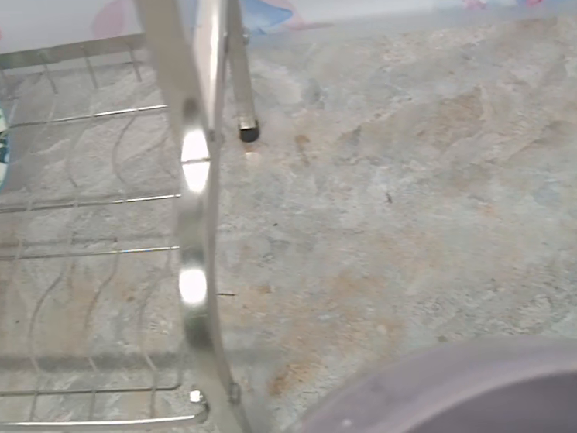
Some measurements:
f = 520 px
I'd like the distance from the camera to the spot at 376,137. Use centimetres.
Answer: About 41.2 centimetres.
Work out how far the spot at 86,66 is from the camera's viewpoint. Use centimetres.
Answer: About 48.5 centimetres.
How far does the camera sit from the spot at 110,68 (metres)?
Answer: About 0.481 metres.
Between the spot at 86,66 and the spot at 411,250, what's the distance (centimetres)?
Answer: About 33.3 centimetres.
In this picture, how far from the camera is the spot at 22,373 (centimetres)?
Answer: About 31.5 centimetres.
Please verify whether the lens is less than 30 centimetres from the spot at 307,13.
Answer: No.
